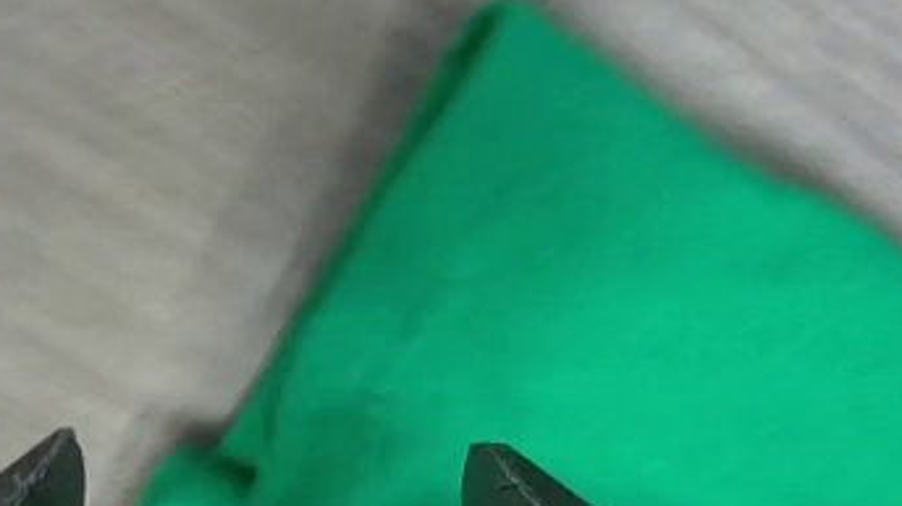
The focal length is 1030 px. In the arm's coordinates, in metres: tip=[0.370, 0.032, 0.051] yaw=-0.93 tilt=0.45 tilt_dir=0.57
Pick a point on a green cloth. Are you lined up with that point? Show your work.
Green cloth: pixel (572, 284)
Where the gripper would land: (274, 348)
Gap right in the image ≈ 0.052 m
Gap up in the image ≈ 0.013 m
Image right, in the arm's axes = (cos(yaw), sin(yaw)) = (cos(-0.93), sin(-0.93)) = (0.598, -0.802)
Image up, in the arm's axes = (-sin(yaw), cos(yaw)) = (0.802, 0.598)
Move = gap right × image right + gap up × image up = 0.052 × (0.598, -0.802) + 0.013 × (0.802, 0.598) = (0.042, -0.034) m
Goal = tip + move = (0.370, 0.032) + (0.042, -0.034) = (0.412, -0.002) m
Length of the move = √(0.042² + (-0.034)²) = 0.054 m
Lined up (within 0.02 m)? 0.054 ≥ 0.02, so no
